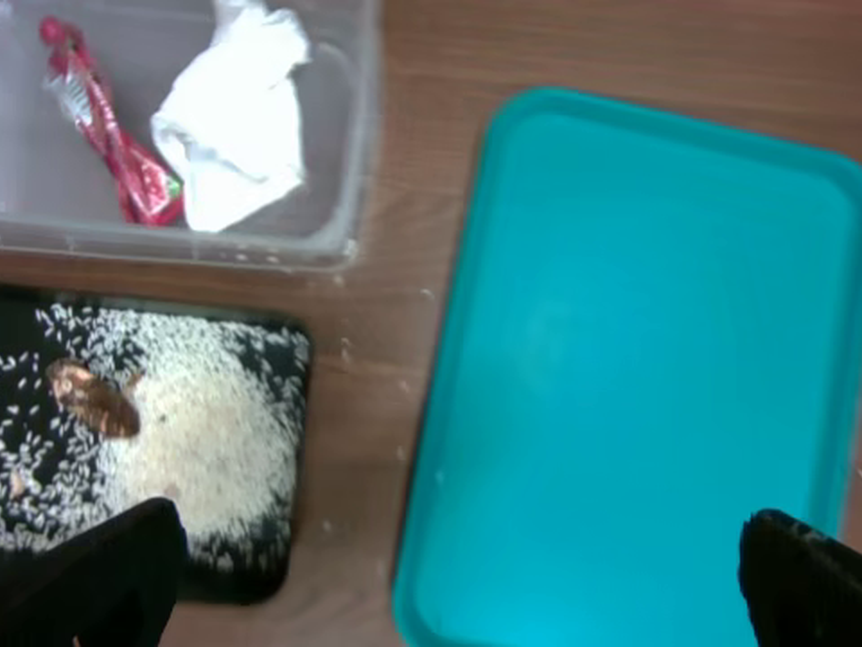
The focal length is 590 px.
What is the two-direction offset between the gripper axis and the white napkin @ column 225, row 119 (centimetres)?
left: 15.6 centimetres, up: 2.6 centimetres
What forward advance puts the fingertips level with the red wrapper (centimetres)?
31.3 centimetres
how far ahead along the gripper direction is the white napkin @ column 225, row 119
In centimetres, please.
32.5 centimetres
